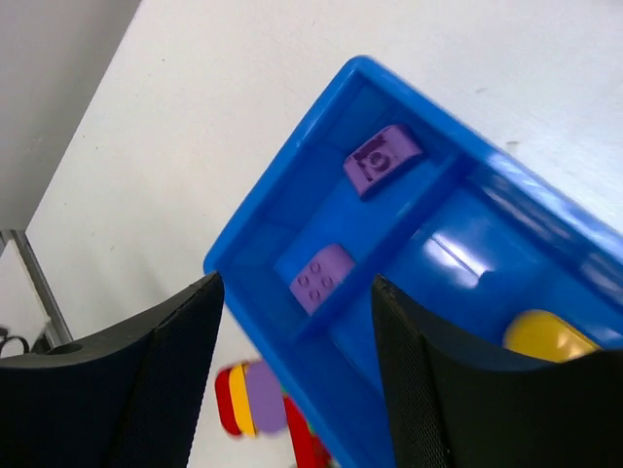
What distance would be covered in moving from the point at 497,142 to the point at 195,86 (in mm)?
342

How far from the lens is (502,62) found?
0.925ft

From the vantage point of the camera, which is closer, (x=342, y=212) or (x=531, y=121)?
(x=531, y=121)

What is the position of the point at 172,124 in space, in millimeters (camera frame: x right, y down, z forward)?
(-170, -141, 465)

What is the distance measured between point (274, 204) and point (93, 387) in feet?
0.784

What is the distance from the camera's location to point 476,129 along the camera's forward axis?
0.944 ft

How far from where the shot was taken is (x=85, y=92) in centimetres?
59.7

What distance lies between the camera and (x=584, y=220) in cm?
18.1

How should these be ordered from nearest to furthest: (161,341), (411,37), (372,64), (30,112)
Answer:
(161,341), (372,64), (411,37), (30,112)

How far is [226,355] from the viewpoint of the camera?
15.59 inches

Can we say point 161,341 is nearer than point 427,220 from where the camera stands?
Yes

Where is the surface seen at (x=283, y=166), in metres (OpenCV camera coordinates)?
(-0.020, -0.053, 0.274)

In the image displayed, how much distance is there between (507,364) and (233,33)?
0.455m

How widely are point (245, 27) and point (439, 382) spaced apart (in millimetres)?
442

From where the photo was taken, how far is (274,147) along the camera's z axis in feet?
1.259

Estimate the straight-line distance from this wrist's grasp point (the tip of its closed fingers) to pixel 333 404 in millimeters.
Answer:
147

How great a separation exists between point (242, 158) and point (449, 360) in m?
0.364

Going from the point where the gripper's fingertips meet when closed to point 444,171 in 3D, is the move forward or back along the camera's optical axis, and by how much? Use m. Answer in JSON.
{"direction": "forward", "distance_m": 0.089}

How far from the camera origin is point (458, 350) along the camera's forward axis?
0.255 ft

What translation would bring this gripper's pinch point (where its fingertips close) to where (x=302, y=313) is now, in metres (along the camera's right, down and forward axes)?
(-0.002, 0.047, 0.182)

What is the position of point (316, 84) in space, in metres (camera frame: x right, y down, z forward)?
(0.005, -0.148, 0.364)

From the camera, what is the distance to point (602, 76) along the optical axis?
25.1 centimetres

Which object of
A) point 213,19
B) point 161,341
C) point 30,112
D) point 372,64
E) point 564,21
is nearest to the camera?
point 161,341

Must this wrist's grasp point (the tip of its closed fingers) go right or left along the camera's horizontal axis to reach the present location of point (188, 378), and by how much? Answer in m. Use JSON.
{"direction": "left", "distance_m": 0.029}

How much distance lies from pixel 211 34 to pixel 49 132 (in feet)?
1.162

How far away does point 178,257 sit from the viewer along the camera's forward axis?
442mm

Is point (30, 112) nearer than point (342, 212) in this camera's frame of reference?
No
